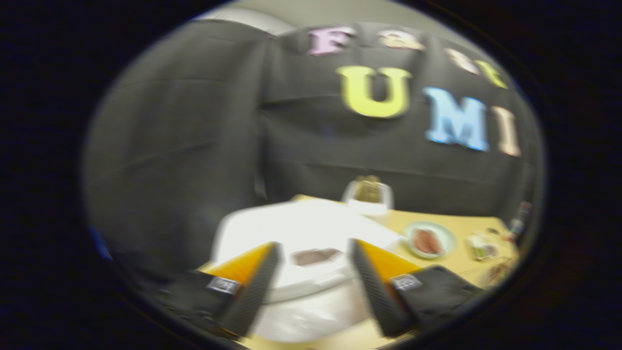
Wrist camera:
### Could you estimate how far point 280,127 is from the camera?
approx. 87.2cm

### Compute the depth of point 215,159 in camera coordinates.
approx. 71.4cm

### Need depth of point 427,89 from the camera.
approx. 47.7cm

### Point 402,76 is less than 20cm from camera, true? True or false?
false

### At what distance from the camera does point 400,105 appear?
approx. 57.4cm

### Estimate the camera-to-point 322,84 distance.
approx. 70.8cm

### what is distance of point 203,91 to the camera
approx. 53.8cm

